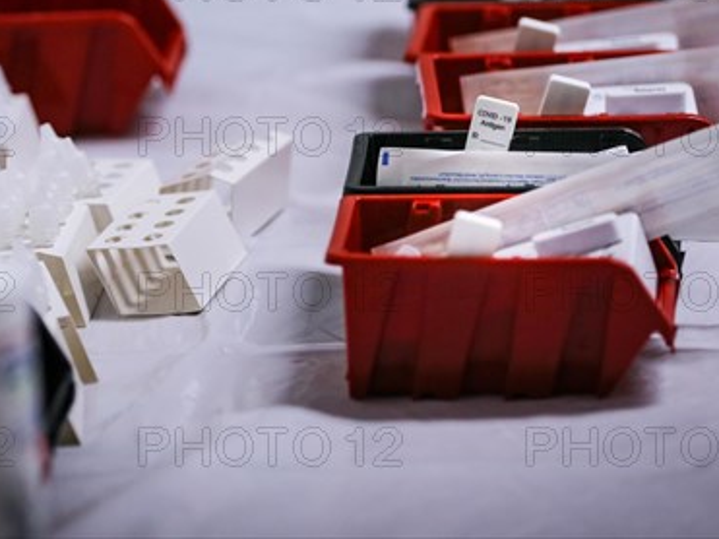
How long is the red storage tray near (487, 311), as best you can tell? -> 6.0 inches
Give your best guess for how wide the red storage tray near (487, 311) is. -> 3.6 inches
Compute the depth of the packaged swab near (659, 181) in camera coordinates. -> 45.2 inches
